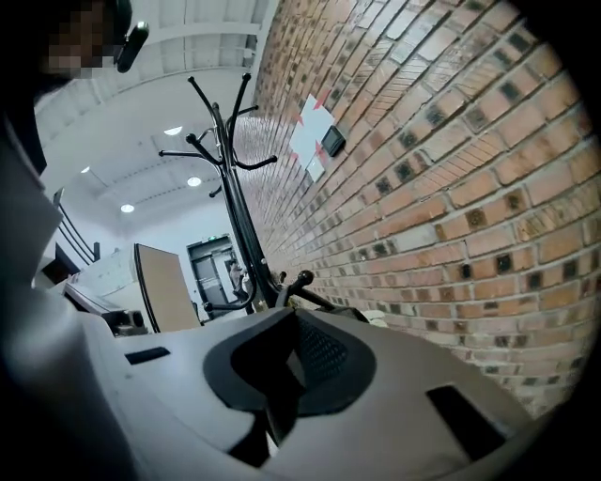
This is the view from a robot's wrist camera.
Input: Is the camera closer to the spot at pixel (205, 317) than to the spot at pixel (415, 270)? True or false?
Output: false
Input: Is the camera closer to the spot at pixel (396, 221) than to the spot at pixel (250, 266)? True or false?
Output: false
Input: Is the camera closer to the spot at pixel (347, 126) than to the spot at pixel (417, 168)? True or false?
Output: false
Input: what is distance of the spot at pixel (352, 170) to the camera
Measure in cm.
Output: 44.1
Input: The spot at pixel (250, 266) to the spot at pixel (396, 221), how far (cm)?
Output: 41.3
